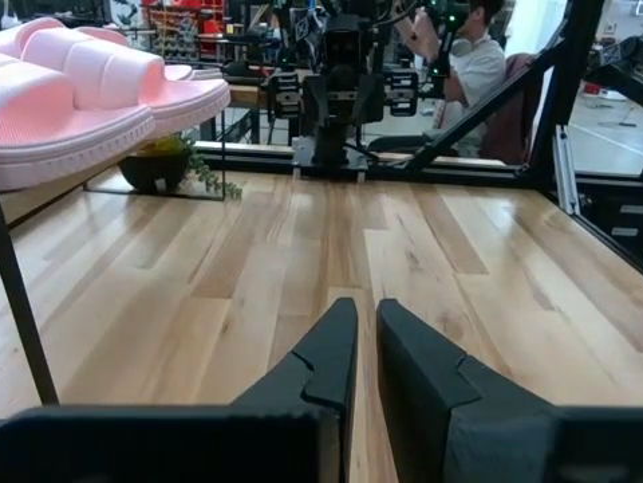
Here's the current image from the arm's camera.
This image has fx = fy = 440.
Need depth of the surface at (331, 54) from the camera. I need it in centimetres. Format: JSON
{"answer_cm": 52}
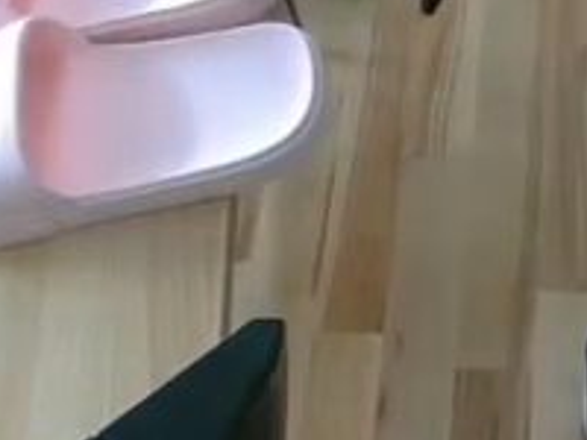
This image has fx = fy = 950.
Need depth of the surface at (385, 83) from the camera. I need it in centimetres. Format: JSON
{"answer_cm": 65}
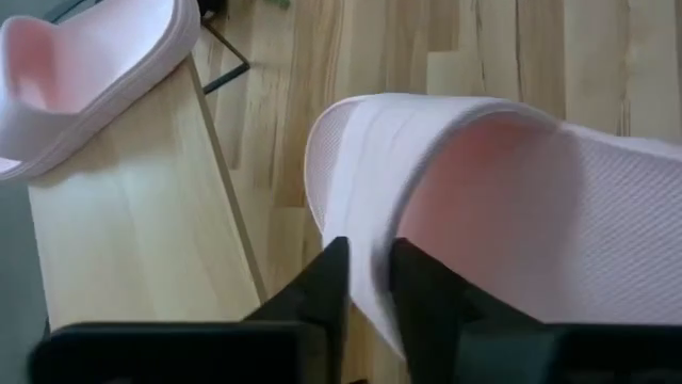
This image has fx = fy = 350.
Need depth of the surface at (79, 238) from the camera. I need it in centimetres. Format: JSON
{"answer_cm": 30}
